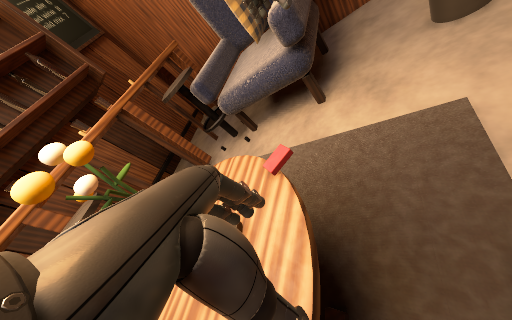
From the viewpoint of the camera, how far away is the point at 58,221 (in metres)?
1.133

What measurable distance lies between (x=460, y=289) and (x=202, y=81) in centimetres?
170.8

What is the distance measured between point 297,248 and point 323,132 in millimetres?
975

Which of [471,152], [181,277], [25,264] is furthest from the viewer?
[471,152]

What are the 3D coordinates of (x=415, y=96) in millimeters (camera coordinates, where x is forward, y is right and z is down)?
(922, 807, -321)

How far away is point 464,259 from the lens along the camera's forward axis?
1.787 feet

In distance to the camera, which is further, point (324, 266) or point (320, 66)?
point (320, 66)

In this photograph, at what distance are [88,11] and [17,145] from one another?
2061mm

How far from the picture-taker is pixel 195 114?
10.648 ft

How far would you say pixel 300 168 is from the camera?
1.163 metres

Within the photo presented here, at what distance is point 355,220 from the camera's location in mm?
795

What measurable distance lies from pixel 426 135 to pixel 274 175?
0.745 meters

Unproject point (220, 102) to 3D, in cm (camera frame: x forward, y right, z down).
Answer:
(156.5, -30.5, -49.4)

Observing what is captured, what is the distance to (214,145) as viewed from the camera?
234.4 cm

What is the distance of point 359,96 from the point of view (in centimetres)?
116.7

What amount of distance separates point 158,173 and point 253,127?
5.503 ft

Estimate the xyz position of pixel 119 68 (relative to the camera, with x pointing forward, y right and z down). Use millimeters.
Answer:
(2557, -1916, -1284)

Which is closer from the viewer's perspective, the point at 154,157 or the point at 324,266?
the point at 324,266

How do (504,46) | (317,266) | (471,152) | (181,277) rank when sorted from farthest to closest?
(504,46)
(471,152)
(317,266)
(181,277)

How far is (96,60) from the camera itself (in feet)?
7.800

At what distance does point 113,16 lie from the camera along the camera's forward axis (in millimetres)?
2414

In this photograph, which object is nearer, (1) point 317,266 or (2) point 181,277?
(2) point 181,277

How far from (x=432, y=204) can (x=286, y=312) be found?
32.65 inches
